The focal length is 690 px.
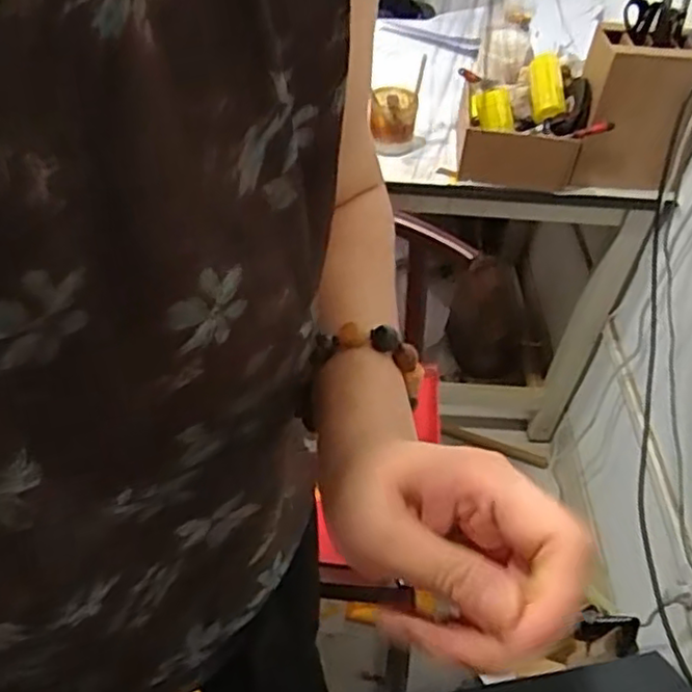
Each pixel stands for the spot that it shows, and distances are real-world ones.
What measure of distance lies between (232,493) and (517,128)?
3.171 feet

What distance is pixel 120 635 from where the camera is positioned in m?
0.340

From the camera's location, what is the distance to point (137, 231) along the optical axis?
0.221 m

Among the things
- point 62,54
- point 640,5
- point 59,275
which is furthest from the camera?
point 640,5

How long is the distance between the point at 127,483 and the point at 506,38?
49.25 inches

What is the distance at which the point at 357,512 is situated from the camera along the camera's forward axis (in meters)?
0.266

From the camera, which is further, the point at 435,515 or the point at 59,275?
the point at 435,515

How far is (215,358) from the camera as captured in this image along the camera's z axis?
0.263 metres

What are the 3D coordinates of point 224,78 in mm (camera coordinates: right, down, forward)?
(-40, -88, 227)

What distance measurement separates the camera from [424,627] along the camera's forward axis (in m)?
0.252

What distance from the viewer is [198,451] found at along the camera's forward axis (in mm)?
287

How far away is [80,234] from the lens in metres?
0.210

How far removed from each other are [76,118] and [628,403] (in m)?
1.287

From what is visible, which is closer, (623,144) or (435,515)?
(435,515)

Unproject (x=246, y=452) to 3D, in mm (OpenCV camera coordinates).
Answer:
(-44, 47, 307)

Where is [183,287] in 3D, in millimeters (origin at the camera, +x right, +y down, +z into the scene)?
(-57, -20, 241)

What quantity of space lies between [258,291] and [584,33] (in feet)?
5.424

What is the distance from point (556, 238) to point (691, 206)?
2.163 feet

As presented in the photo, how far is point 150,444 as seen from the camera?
0.268 m

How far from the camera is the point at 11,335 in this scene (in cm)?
21.1

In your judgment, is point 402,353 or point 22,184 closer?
point 22,184

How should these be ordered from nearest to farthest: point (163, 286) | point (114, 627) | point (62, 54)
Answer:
point (62, 54)
point (163, 286)
point (114, 627)

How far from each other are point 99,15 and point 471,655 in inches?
9.01
